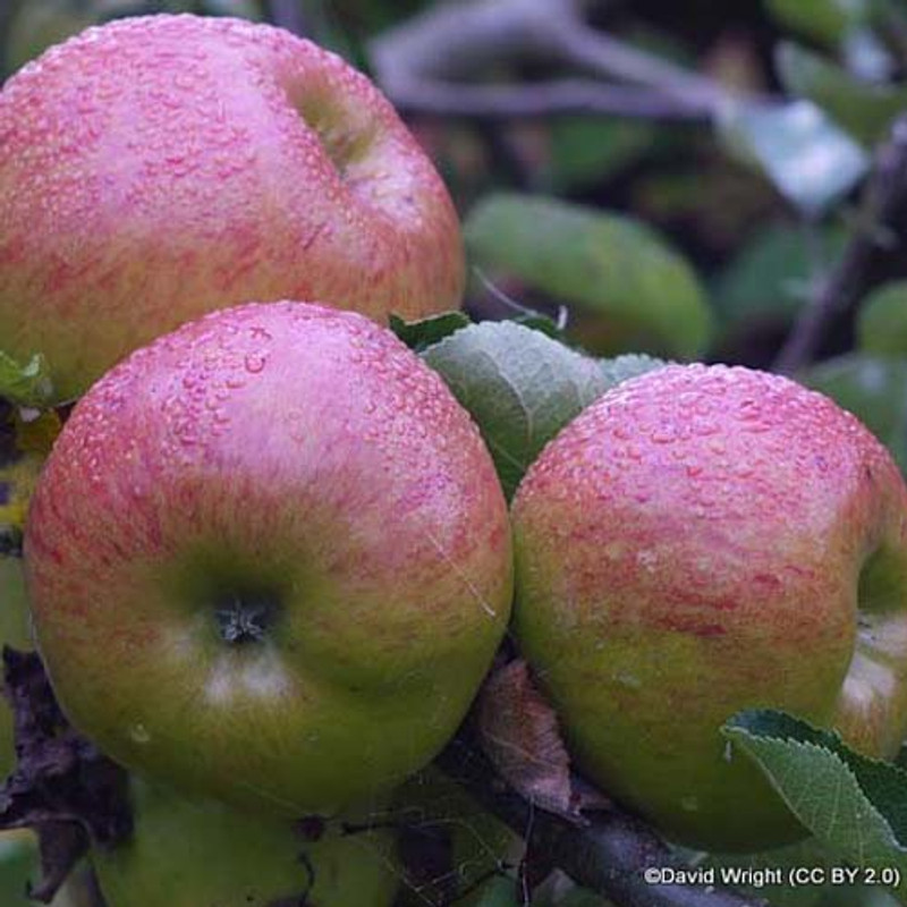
The estimated depth of the apple calyx from the camera is 467mm.
The depth of the apple near (269, 561) is 459mm.
The camera sees point (423, 698) at a depth of 465mm.
Looking through the camera, point (99, 321) is about 498mm away.
The apple near (269, 561) and the apple calyx near (245, 618) sit about 13mm from each other.
The picture puts point (485, 412) at a depth of 518mm.
